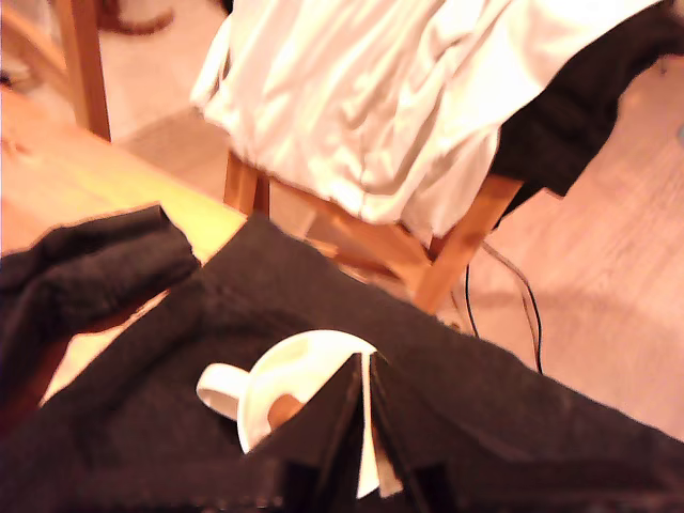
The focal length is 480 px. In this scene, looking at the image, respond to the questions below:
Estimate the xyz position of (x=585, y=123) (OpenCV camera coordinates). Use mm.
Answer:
(166, -95, 336)

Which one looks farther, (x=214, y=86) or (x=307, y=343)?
(x=214, y=86)

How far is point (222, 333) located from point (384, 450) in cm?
24.2

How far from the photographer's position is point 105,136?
2.123 feet

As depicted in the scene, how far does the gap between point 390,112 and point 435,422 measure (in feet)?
1.259

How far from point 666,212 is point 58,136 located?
1.718m

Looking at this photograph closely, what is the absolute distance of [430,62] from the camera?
368 mm

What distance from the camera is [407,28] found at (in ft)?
1.279

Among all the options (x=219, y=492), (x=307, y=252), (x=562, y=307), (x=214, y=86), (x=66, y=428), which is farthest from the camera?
(x=562, y=307)

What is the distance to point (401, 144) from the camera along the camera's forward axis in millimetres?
423

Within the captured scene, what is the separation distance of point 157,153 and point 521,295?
107.7 centimetres

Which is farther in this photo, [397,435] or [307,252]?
[307,252]

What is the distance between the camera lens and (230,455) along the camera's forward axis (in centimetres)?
28.5

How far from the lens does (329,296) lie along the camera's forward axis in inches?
13.64

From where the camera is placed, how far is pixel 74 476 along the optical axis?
267 millimetres

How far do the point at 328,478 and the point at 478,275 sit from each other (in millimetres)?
1297

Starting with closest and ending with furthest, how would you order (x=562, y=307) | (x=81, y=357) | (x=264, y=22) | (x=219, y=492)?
(x=219, y=492) → (x=81, y=357) → (x=264, y=22) → (x=562, y=307)

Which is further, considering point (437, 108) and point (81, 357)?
point (437, 108)

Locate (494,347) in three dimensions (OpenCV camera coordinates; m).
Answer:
(0.104, 0.061, 0.337)

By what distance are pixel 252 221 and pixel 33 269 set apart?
0.480 ft

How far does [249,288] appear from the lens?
336 mm

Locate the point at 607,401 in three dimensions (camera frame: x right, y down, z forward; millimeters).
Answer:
(625, 336, 1157)

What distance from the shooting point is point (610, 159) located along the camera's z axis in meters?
1.660
